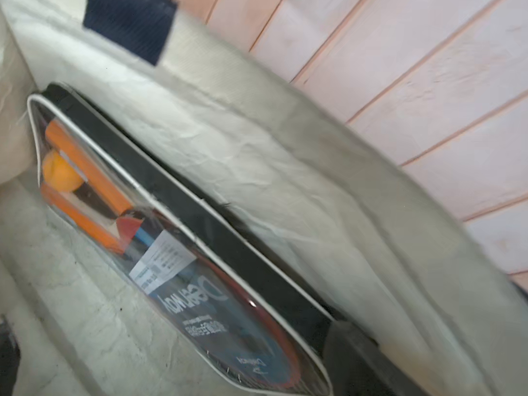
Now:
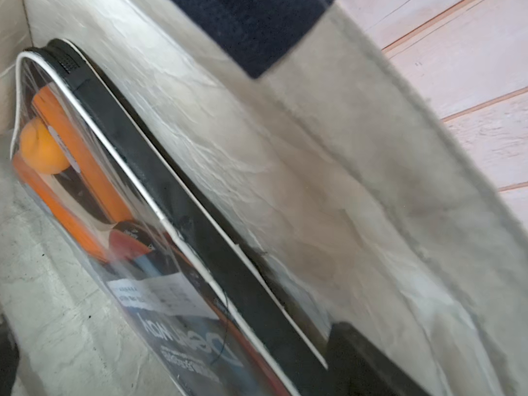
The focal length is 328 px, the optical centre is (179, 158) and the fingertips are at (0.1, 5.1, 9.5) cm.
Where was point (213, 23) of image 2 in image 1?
[122, 39]
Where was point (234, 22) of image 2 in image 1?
[132, 35]
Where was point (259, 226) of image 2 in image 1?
[216, 181]
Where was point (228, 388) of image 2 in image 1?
[233, 333]
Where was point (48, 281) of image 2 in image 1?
[83, 284]
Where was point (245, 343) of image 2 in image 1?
[221, 273]
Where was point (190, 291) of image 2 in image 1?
[175, 244]
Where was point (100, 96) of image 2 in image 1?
[83, 112]
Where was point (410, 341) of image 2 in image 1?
[337, 239]
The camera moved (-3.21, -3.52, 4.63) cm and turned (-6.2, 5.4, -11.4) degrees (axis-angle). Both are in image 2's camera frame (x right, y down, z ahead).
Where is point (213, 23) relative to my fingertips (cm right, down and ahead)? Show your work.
In image 1: (122, 39)
Lens distortion: small
Corrected for the turn = (122, 39) rotated by (6.2, -5.4, 11.4) degrees = (116, -18)
Parallax in x = 116 − 213 = -97 px
Pixels from centre = 116 − 179 = -63 px
Depth = (focal length × move right − pixels from centre × move ahead) / parallax = (328 × (-3.21) − (-63) × 4.63) / (-97) = (-1052.88 − (-291.69)) / (-97) = -761.19 / (-97) = 7.8 cm
Right of the camera ≈ 0.8 cm
Down from the camera ≈ -3.0 cm
Offset = (right, down, depth) − fingertips = (0.8, -3.0, 7.8) − (0.1, 5.1, 9.5) = (0.7, -8.1, -1.7) cm
If I closed now, would that point be between the fingertips? no
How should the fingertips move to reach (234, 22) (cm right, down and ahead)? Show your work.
In image 1: (132, 35)
Lens distortion: small
Corrected for the turn = (132, 35) rotated by (6.2, -5.4, 11.4) degrees = (128, -20)
Parallax in x = 128 − 234 = -106 px
Pixels from centre = 128 − 179 = -51 px
Depth = (focal length × move right − pixels from centre × move ahead) / parallax = (328 × (-3.21) − (-51) × 4.63) / (-106) = (-1052.88 − (-236.13)) / (-106) = -816.75 / (-106) = 7.7 cm
Right of the camera ≈ 1.3 cm
Down from the camera ≈ -3.0 cm
Offset = (right, down, depth) − fingertips = (1.3, -3.0, 7.7) − (0.1, 5.1, 9.5) = (1.2, -8.1, -1.8) cm
If I closed now, would that point be between the fingertips? no
